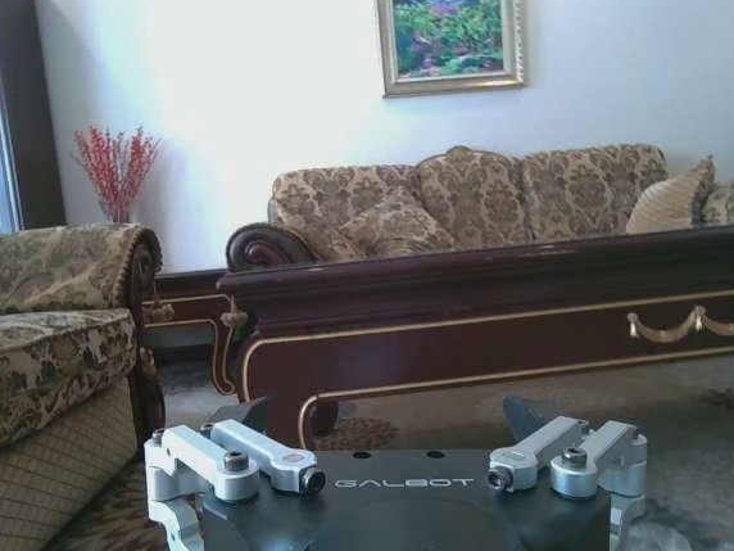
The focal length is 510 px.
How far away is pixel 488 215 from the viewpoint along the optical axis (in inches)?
101.11

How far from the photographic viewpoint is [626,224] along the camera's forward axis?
99.81 inches

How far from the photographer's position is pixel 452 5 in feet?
9.311

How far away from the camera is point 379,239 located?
7.538 feet

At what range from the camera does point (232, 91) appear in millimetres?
2789

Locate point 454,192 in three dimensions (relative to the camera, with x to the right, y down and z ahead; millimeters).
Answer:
(445, -421, 2583)

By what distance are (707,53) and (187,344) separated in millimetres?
3375

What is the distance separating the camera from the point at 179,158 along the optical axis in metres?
2.784

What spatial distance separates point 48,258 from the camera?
132.0 cm

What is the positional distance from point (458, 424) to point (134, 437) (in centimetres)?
89.8

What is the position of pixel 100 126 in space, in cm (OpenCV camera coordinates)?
(-144.8, -81.0, 274.6)

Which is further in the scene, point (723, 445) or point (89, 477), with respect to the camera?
point (723, 445)

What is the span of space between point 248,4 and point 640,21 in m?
2.210

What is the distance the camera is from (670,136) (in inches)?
116.39

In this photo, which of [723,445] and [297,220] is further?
[297,220]

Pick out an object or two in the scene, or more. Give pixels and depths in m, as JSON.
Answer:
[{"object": "sofa", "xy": [475, 201], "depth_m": 2.577}, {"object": "framed painting", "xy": [449, 34], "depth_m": 2.847}]

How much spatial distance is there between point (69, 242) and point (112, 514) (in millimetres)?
711

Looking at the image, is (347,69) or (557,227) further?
(347,69)
